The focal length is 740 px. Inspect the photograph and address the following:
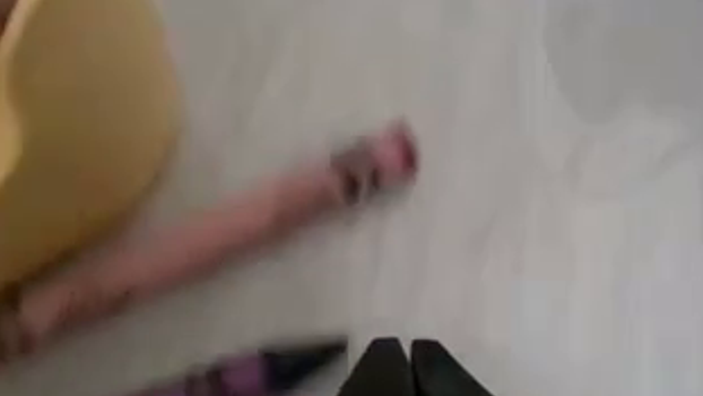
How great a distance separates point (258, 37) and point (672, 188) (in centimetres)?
10.3

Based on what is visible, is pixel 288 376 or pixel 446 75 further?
pixel 446 75

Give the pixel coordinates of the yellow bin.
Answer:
[96,116]

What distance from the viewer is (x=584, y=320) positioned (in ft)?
0.492

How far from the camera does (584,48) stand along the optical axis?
6.92 inches

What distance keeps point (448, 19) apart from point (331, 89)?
0.112 feet

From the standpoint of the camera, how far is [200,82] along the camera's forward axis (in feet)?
0.581

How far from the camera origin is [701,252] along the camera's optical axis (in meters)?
0.156

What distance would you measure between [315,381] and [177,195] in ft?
0.174

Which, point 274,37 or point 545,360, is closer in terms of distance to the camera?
point 545,360

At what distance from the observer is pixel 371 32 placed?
0.592ft

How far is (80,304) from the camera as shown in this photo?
14.7cm

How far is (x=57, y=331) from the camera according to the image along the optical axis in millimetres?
151

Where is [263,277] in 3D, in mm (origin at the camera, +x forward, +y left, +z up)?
(155, 19, -17)

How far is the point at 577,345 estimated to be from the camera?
0.148m

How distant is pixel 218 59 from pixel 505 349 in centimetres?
9.6

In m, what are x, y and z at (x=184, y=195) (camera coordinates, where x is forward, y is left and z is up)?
(0.164, 0.038, 0.000)
